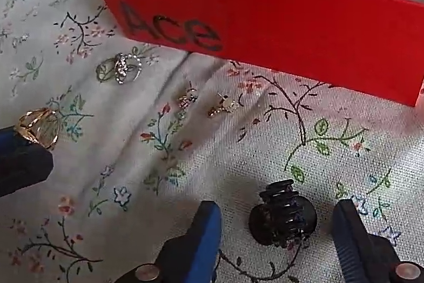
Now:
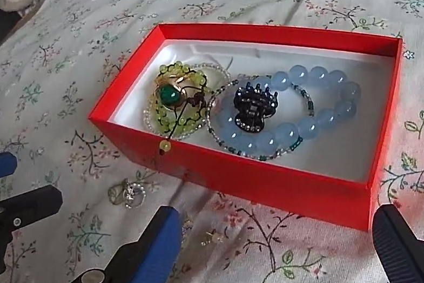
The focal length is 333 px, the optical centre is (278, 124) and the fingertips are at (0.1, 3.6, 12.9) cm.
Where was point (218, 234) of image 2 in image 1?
[231, 101]
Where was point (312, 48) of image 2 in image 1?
out of view
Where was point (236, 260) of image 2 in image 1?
[255, 129]
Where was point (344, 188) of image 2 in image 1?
[414, 11]
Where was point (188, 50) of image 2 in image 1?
out of view
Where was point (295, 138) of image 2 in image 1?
out of view
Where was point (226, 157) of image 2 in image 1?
out of view
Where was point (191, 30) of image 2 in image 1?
out of view
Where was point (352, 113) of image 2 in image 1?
out of view
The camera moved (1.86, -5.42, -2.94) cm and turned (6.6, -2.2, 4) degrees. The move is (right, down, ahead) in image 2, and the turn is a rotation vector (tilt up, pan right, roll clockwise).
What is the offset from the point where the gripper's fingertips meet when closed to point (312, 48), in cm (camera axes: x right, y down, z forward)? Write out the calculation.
Match in image 1: out of view, so can't triangulate
Estimated depth ≈ 19.8 cm
Right of the camera = (x − centre x) × depth / focal length = (312 − 278) × 19.8 / 333 = 2.0 cm
Down from the camera = (y − centre y) × depth / focal length = (48 − 124) × 19.8 / 333 = -4.5 cm
From the fingertips = (right, down, depth) − fingertips = (2.0, -4.5, 19.8) − (0.1, 3.6, 12.9) = (1.9, -8.1, 6.9) cm
Between the fingers? no
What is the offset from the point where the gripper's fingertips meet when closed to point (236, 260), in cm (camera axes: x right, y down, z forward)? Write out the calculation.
Match in image 1: (255, 129)
Lens distortion: too large to triangulate
Estimated depth ≈ 16.8 cm
Right of the camera ≈ -2.2 cm
Down from the camera ≈ 7.3 cm
From the fingertips = (right, down, depth) − fingertips = (-2.2, 7.3, 16.8) − (0.1, 3.6, 12.9) = (-2.3, 3.7, 3.9) cm
Between the fingers? no
